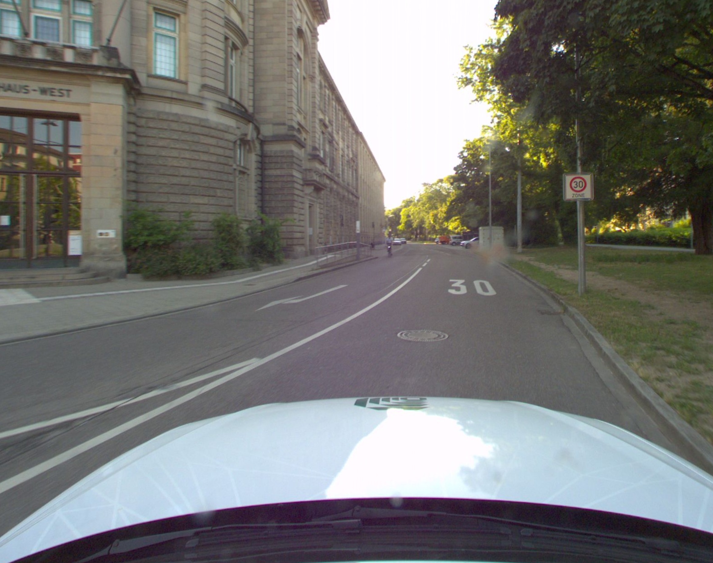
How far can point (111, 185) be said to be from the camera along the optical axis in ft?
49.1

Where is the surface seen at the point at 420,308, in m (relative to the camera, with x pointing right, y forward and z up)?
(1.38, 9.47, -0.53)

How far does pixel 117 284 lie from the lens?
14666mm

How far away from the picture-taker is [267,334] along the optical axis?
6.96 meters

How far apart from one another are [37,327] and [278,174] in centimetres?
1721

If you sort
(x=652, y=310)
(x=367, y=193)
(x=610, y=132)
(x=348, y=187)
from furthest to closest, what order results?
(x=367, y=193) → (x=348, y=187) → (x=610, y=132) → (x=652, y=310)

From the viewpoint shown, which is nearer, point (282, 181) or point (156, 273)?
point (156, 273)

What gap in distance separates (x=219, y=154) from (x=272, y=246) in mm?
4771

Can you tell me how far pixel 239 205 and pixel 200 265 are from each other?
5.55 meters

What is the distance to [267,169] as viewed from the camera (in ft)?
79.6

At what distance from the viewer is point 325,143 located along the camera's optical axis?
37.5 meters

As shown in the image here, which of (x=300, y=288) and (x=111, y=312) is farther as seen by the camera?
(x=300, y=288)

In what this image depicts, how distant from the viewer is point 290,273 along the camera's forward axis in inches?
706

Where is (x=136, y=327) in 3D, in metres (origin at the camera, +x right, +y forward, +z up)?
(-3.83, 8.16, -0.76)

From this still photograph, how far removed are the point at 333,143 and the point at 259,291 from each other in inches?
1228

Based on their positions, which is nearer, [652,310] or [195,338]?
[195,338]

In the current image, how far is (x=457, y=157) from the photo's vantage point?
45083 millimetres

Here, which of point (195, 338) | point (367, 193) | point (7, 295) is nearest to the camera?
point (195, 338)

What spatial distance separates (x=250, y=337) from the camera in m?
6.89

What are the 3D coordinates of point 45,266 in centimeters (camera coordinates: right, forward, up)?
(-1021, 1533, 56)

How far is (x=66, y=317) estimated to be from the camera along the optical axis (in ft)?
30.4

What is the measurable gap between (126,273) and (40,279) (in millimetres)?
2272

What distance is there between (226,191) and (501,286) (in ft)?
39.3
